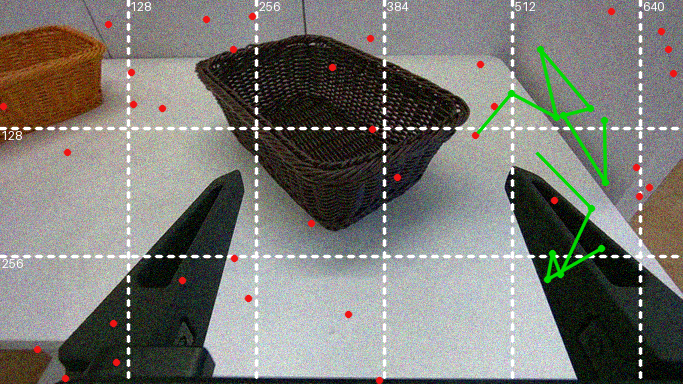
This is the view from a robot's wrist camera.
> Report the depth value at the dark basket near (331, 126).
around 45.3 cm
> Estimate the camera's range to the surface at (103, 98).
around 55.2 cm
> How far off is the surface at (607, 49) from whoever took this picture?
around 40.3 cm
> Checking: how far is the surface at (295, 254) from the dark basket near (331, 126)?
around 20.5 cm
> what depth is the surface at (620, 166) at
around 38.3 cm
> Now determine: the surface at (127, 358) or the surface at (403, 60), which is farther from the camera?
the surface at (403, 60)
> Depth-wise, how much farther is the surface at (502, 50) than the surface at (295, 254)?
around 33.3 cm
